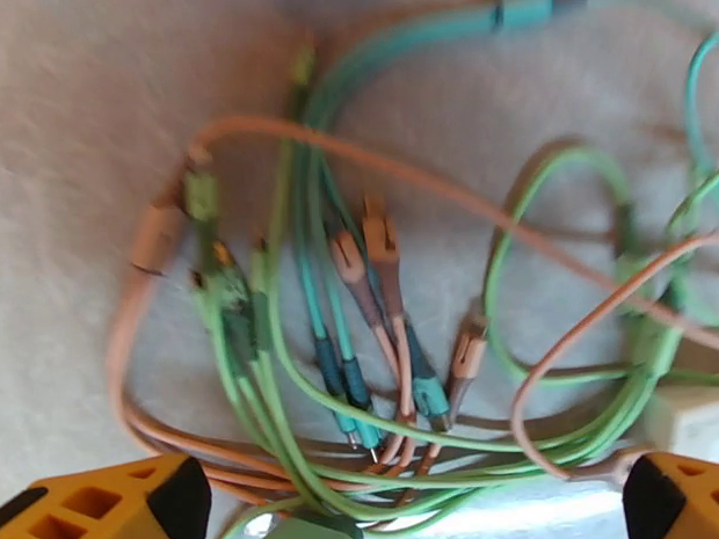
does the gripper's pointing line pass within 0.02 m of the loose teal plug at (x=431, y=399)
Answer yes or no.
No.
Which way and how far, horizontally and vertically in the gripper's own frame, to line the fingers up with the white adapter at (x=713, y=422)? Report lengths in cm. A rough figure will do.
right: 11; down: 4
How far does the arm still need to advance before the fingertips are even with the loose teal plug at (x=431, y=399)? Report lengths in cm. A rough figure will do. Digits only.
6
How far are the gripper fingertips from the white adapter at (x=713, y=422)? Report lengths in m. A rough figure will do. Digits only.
0.13
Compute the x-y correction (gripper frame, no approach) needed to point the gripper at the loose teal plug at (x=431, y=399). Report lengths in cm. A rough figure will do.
right: 1; down: 3
